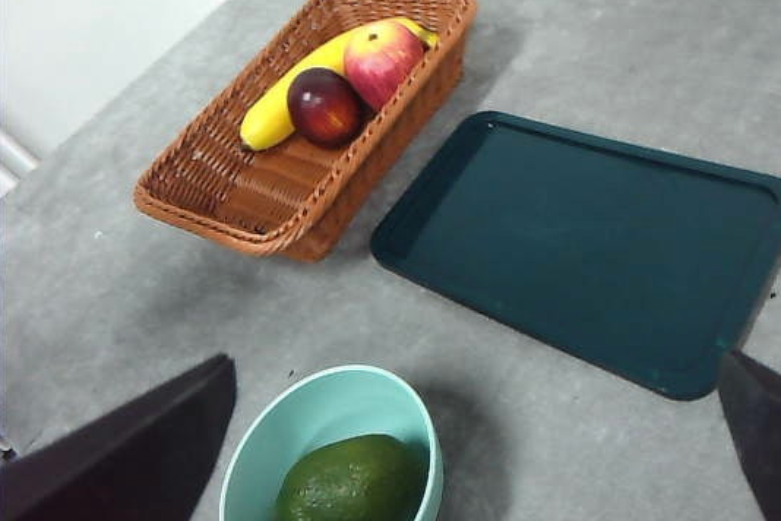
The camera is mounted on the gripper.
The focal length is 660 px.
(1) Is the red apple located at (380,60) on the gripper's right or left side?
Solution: left
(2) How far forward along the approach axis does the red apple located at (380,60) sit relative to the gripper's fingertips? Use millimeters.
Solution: 437 mm
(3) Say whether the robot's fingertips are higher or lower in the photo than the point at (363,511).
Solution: higher
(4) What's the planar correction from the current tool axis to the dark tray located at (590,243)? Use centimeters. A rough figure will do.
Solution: right 8 cm, down 10 cm
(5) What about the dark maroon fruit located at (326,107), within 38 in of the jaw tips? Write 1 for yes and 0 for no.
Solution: 1
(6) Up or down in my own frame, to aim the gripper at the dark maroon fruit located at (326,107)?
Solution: down
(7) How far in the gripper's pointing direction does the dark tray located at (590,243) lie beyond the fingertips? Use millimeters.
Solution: 297 mm
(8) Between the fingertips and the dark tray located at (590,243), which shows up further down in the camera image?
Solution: the fingertips
